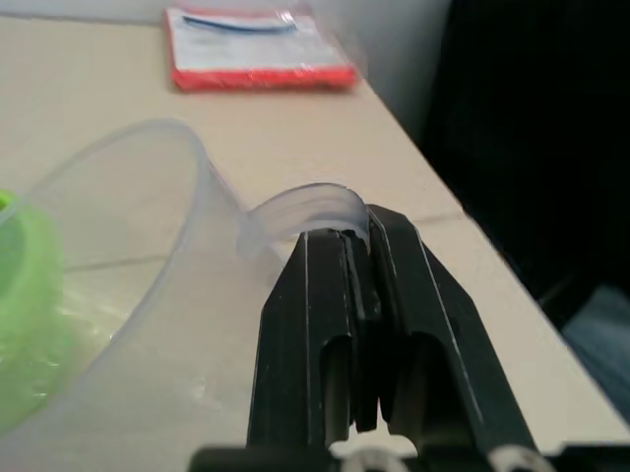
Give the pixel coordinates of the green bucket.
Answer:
(20, 325)

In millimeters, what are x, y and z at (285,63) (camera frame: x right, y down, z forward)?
(-35, -206, 469)

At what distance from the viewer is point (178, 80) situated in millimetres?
419

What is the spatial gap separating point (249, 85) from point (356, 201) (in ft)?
1.364

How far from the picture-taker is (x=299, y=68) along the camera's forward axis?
468 mm

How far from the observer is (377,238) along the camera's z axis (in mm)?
71

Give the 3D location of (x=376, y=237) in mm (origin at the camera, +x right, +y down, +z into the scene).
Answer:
(11, 1, 71)

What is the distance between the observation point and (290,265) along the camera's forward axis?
6.6 centimetres

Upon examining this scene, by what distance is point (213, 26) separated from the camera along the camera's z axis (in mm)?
503

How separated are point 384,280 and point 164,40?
56.0 centimetres

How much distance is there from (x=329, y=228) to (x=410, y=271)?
1.9 centimetres

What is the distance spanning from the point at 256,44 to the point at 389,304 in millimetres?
505

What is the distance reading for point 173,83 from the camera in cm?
44.1

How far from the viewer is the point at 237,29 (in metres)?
0.509

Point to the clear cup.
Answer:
(119,247)

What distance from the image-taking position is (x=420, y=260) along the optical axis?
6.6cm

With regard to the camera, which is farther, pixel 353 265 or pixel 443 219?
pixel 443 219

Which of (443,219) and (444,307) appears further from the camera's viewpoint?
(443,219)
